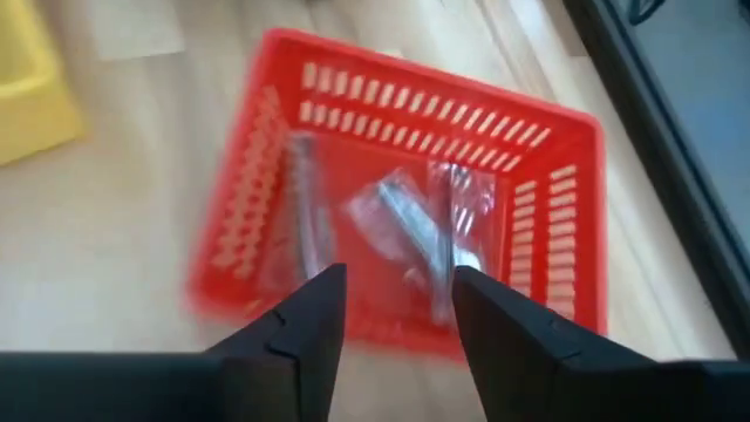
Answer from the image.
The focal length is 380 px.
Suppose the yellow basket @ (40, 117) and a cup placed at the exact middle of the image trade positions. Which way does the cup travel, right or left?
(A) right
(B) left
=> B
To move the yellow basket @ (40, 117) away from the middle of the image, do I slide it left or right?
(A) right
(B) left
=> B
